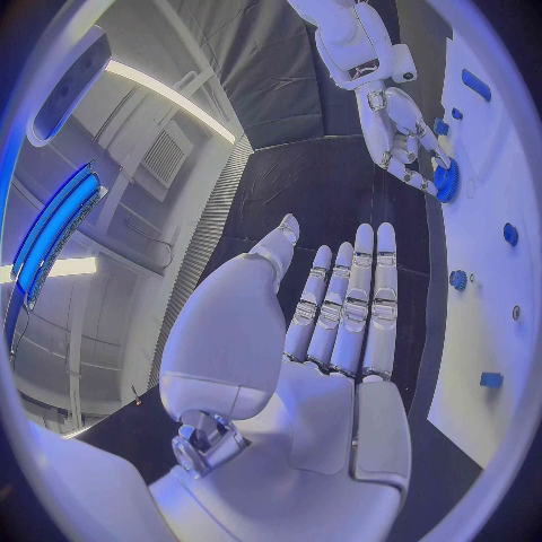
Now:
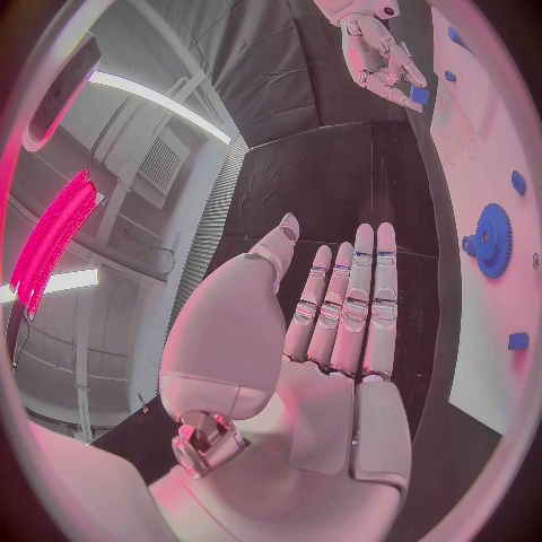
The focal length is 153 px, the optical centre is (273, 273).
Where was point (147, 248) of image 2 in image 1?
[146, 240]
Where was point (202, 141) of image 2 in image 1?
[207, 137]
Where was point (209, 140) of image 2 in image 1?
[214, 137]
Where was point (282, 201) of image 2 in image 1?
[284, 206]
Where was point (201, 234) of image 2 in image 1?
[201, 231]
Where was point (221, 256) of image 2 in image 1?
[221, 255]
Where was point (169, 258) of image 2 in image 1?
[168, 251]
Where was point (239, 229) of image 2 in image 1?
[240, 230]
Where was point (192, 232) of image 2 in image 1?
[192, 227]
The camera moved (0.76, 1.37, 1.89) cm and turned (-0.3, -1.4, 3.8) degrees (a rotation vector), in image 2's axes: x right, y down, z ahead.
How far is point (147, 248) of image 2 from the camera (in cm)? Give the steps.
Match in image 1: (146, 240)
Lens distortion: too large to triangulate
Depth ≈ 152.6 cm
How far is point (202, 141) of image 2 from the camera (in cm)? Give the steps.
Match in image 1: (207, 137)
Lens distortion: too large to triangulate
Depth ≈ 190.1 cm
